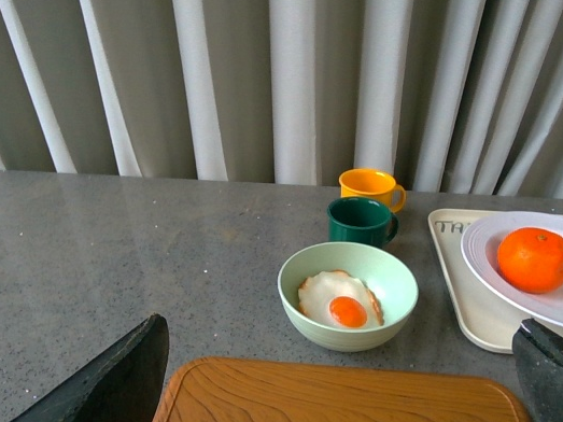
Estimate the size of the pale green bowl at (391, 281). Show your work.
Actual size ≈ 12.3 cm
Edges: (281, 297), (417, 297)
Size in pixels = 417 - 281 = 136 px
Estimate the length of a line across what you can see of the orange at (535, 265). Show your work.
Actual size ≈ 7.1 cm
Edges: (535, 227), (535, 293)
Size in pixels = 293 - 227 = 66 px
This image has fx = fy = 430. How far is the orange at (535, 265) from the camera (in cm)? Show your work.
Distance from the camera = focal length · actual size / size in pixels = 430 · 7.1 / 66 = 46.3 cm
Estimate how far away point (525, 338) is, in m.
0.095
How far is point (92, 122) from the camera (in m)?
0.708
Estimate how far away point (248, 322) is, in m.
0.431
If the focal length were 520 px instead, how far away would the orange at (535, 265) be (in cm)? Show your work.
Distance from the camera = focal length · actual size / size in pixels = 520 · 7.1 / 66 = 55.9 cm
